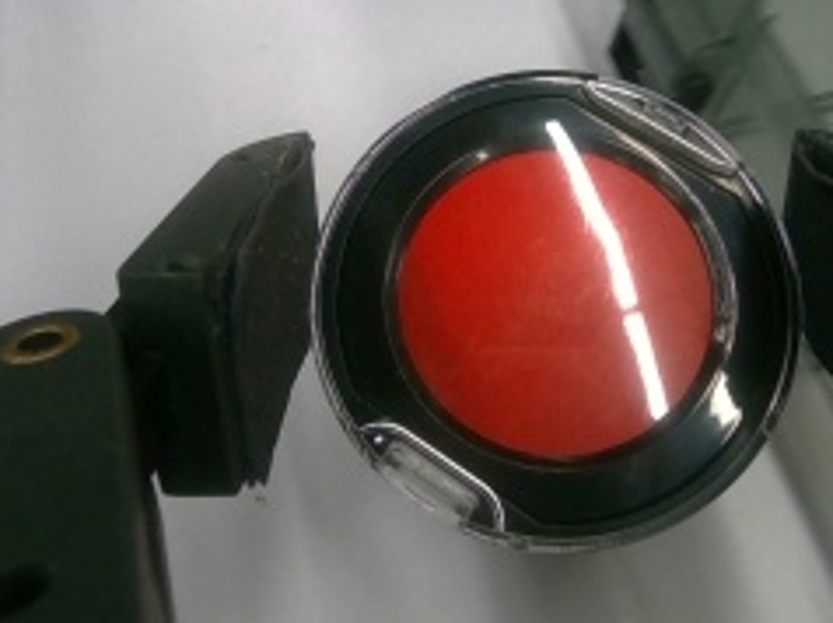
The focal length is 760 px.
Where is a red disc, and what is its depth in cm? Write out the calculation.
Location: (554, 285)
Endpoints: (446, 194), (664, 412)
Size in pixels = sqrt((664 - 446)**2 + (412 - 194)**2) = 308 px
Real size ~ 3.4 cm
Depth = focal length * real size / size in pixels = 760 * 3.4 / 308 = 8.4 cm
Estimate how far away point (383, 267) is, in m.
0.087
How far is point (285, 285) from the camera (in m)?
0.085
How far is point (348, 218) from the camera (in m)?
0.088
